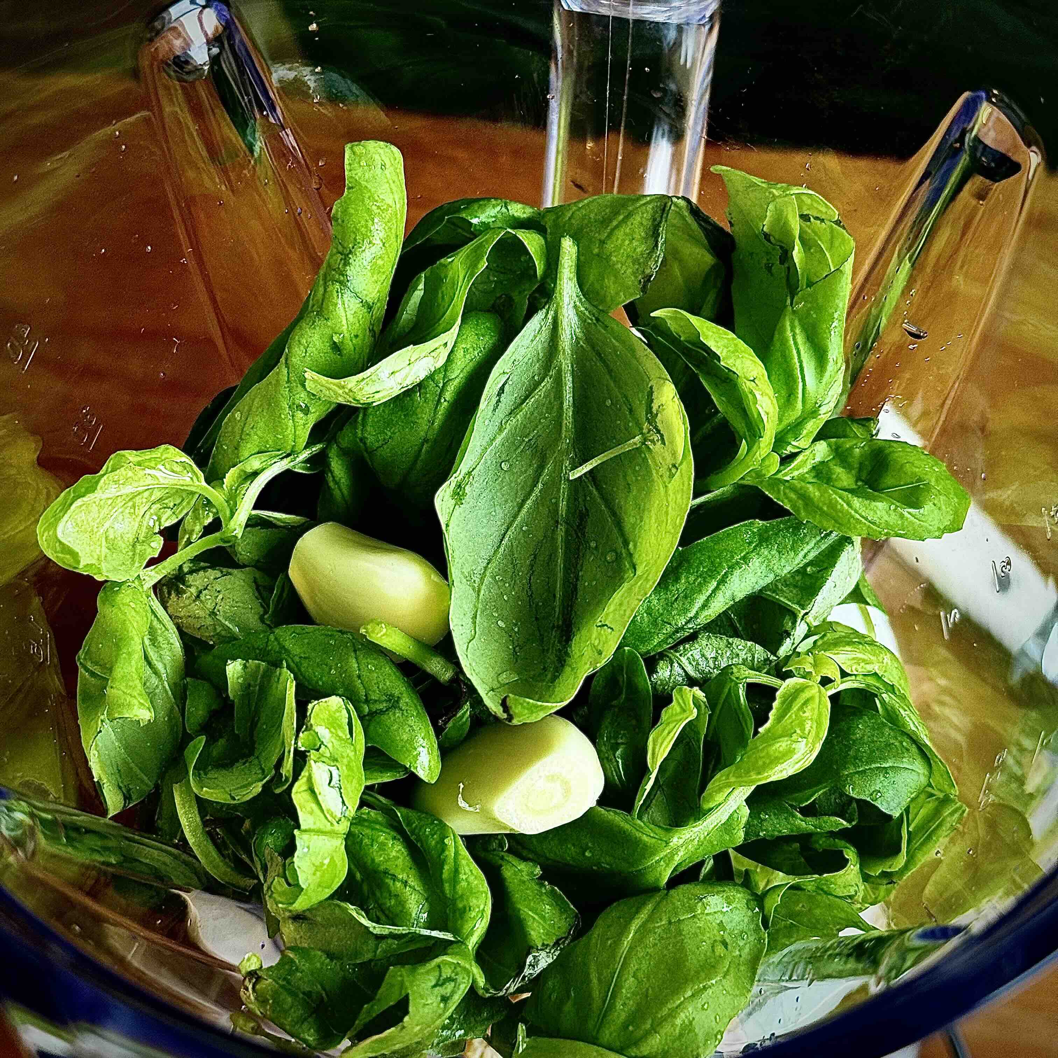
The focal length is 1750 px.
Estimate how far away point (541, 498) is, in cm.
26.4
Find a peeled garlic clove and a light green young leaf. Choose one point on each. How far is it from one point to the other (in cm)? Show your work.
Peeled garlic clove: pixel (515, 779), depth ≈ 25.3 cm
Light green young leaf: pixel (560, 511), depth ≈ 26.3 cm
Gap in the image plane ≈ 3.9 cm
Depth gap = 26.3 − 25.3 = 1.0 cm
Distance = √(gap in the image plane² + depth gap²) = √(3.9² + 1.0²) = 4.0 cm
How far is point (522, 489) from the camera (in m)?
0.264
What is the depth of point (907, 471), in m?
0.274
